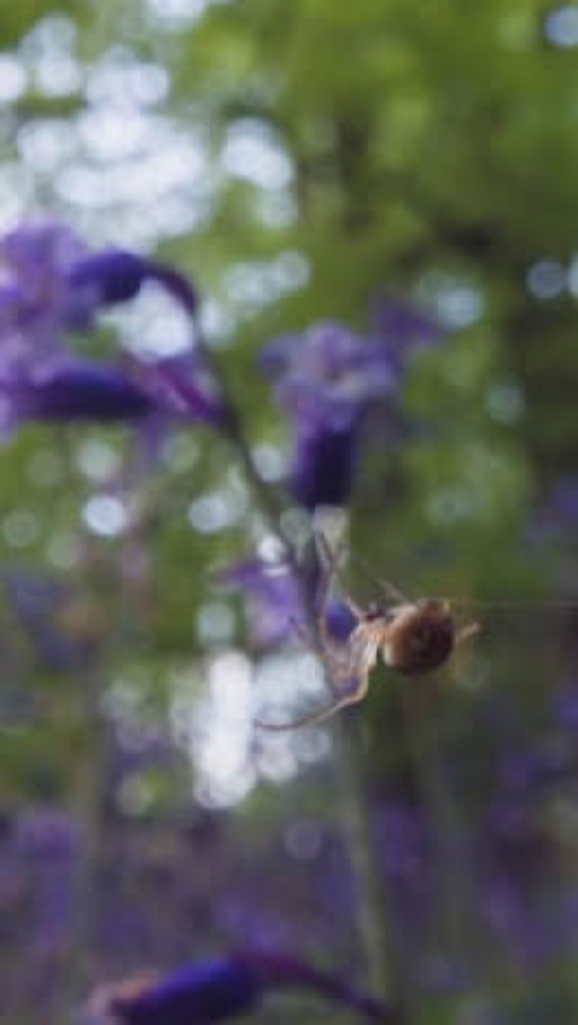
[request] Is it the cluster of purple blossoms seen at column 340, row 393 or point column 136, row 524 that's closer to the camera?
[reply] The cluster of purple blossoms seen at column 340, row 393.
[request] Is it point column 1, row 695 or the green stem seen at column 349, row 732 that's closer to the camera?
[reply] The green stem seen at column 349, row 732.
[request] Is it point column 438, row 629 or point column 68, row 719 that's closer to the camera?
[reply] Point column 438, row 629.
